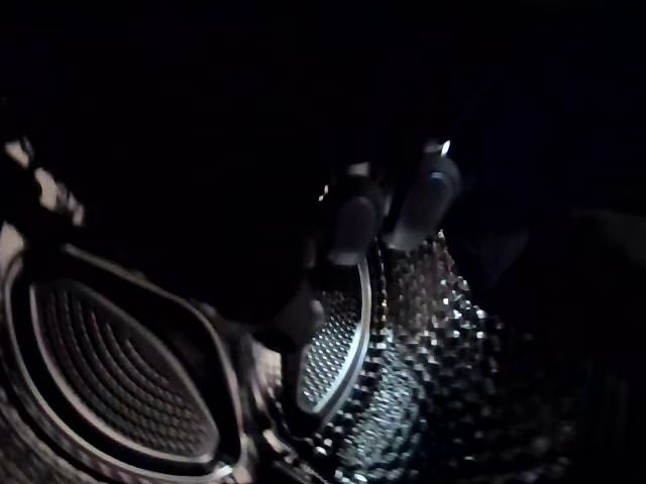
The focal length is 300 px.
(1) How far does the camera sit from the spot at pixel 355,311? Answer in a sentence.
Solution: The depth of the spot at pixel 355,311 is 47.0 centimetres.
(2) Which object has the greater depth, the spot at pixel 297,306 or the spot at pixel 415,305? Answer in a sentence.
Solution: Comparing the spot at pixel 297,306 with the spot at pixel 415,305, the object at greater depth is the spot at pixel 415,305.
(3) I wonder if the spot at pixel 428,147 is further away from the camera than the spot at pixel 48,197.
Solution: no
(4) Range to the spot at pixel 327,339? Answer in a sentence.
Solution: The picture puts the spot at pixel 327,339 at a depth of 47.2 centimetres.
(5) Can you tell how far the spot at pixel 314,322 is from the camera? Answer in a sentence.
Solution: From the lens, the spot at pixel 314,322 is about 7.1 centimetres away.
